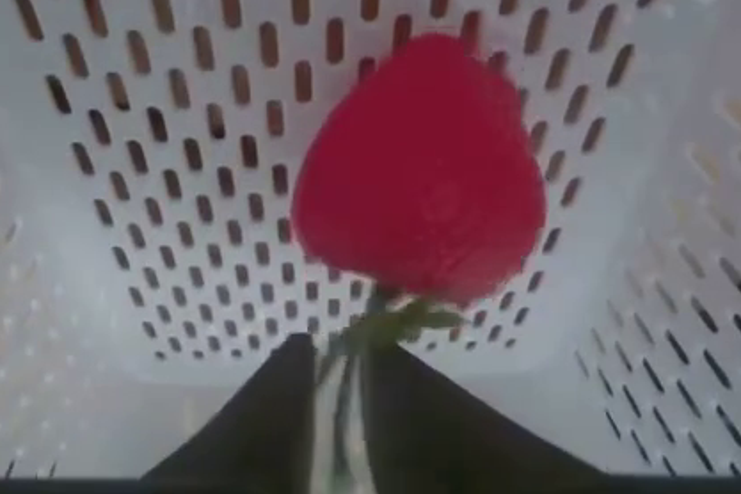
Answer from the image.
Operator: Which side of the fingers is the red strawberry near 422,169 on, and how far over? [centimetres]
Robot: 1.4 centimetres right
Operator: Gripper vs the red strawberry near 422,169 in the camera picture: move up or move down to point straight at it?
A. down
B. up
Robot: B
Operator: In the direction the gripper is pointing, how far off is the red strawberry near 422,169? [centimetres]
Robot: 0.9 centimetres
